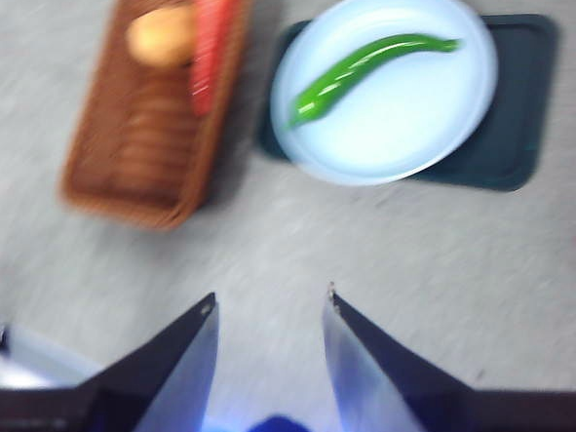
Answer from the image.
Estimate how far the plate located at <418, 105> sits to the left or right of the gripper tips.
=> right: 138 mm
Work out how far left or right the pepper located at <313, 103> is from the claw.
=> right: 41 mm
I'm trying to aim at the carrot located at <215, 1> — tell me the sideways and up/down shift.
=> left: 57 mm; up: 117 mm
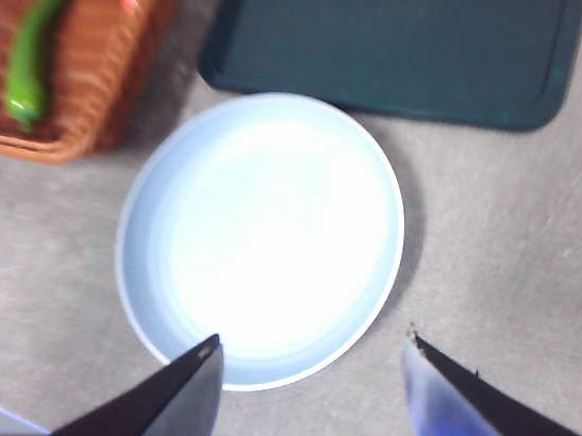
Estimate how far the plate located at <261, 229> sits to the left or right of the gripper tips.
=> left: 37 mm
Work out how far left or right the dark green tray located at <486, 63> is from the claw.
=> right: 115 mm
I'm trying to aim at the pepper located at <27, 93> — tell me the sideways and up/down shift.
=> left: 232 mm; up: 53 mm
